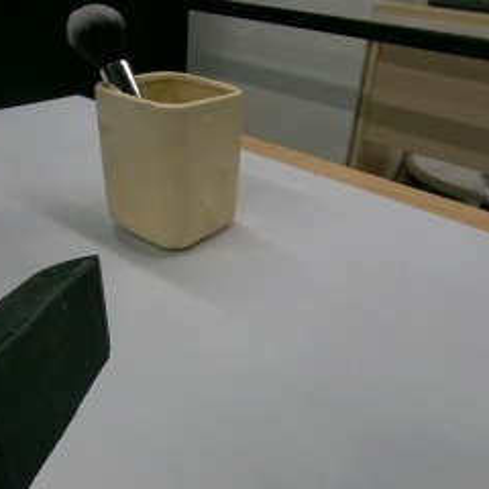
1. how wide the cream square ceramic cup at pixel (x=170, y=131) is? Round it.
I'd put it at 4 inches.
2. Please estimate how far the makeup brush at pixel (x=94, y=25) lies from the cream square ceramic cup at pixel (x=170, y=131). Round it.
Just about 3 inches.
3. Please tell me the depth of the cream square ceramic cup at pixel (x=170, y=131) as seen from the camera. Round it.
It's about 11 inches away.
